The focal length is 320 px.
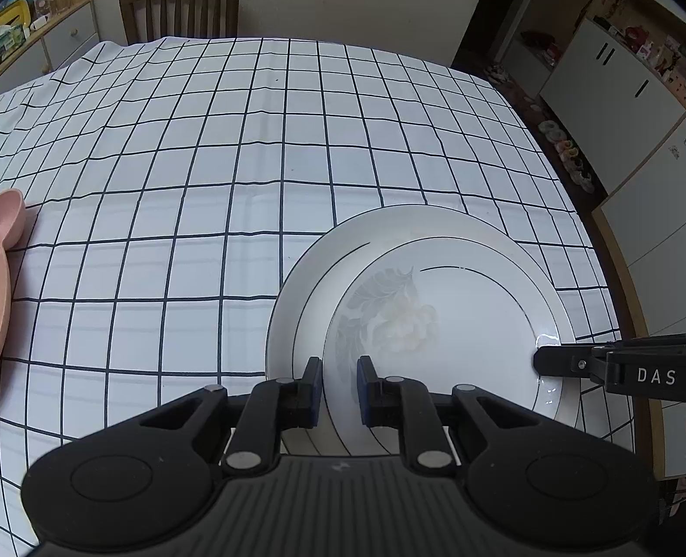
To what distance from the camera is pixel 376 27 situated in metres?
0.858

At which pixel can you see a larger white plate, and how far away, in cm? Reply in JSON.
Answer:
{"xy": [308, 275], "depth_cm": 17.3}

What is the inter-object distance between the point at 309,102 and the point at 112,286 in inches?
9.80

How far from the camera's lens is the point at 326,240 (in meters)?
0.181

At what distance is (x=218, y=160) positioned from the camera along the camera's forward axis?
243 millimetres

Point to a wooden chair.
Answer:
(177, 19)

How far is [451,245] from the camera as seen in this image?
200mm

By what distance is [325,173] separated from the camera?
0.833ft

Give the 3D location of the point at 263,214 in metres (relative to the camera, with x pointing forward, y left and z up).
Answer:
(0.226, 0.057, 0.046)

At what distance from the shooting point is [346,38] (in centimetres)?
89.3

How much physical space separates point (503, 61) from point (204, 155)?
2993 mm

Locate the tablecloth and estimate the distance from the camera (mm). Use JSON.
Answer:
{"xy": [213, 171], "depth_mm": 237}

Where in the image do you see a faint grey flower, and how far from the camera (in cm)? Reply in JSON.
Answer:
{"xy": [403, 322], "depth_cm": 18.0}

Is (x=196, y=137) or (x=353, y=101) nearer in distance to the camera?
(x=196, y=137)

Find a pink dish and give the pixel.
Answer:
(8, 240)

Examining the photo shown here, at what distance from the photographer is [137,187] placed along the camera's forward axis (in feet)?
0.718

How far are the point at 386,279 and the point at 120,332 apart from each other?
17.0 centimetres

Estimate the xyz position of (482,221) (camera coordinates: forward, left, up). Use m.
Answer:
(0.206, -0.095, 0.039)

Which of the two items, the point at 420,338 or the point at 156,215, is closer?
the point at 420,338

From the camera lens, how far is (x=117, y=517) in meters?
0.035

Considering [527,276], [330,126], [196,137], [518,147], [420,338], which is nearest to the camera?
[420,338]

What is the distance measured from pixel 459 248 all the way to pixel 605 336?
0.649 ft
